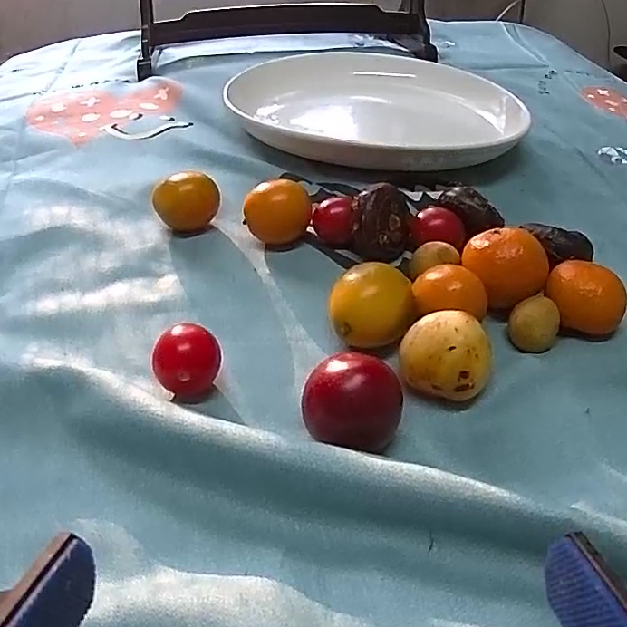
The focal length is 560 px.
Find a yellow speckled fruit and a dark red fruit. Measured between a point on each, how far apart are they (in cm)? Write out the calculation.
Yellow speckled fruit: at (445, 356), depth: about 21.8 cm
Dark red fruit: at (354, 393), depth: about 20.2 cm
Offset across the image: about 4.0 cm
Depth offset = 21.8 - 20.2 = 1.6 cm
Distance = sqrt(offset across the image^2 + depth offset^2) = sqrt(4.0^2 + 1.6^2) = 4.3 cm
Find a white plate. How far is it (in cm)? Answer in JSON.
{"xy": [370, 110], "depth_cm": 45.8}
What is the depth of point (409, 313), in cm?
24.6
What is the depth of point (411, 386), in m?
0.234
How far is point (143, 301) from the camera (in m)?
0.280
